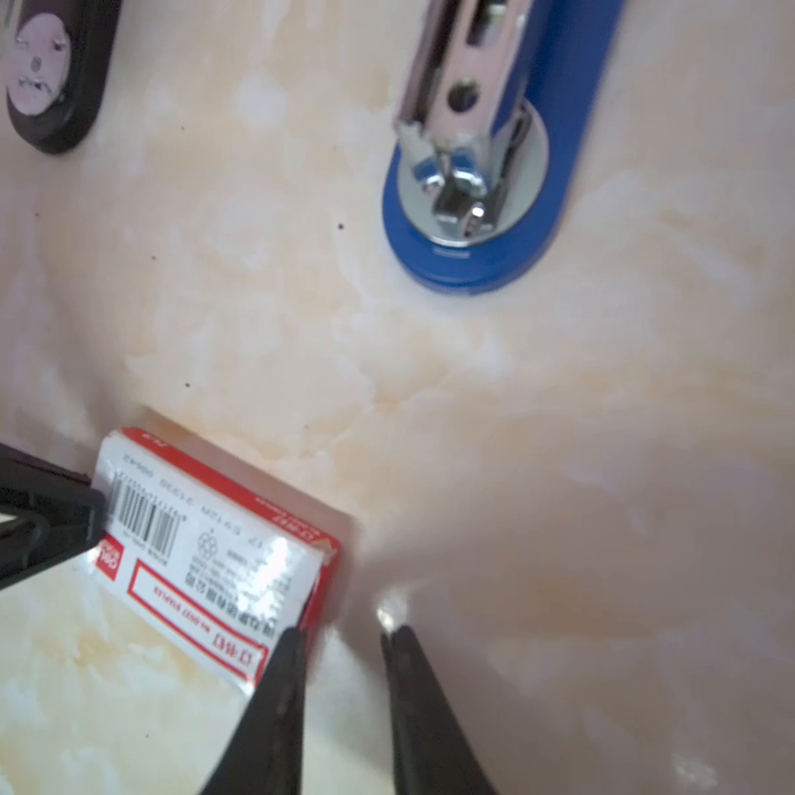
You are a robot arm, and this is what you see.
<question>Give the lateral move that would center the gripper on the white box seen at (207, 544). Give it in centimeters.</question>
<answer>Left 3.2 cm.</answer>
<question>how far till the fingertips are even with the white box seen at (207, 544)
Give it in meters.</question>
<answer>0.021 m.</answer>
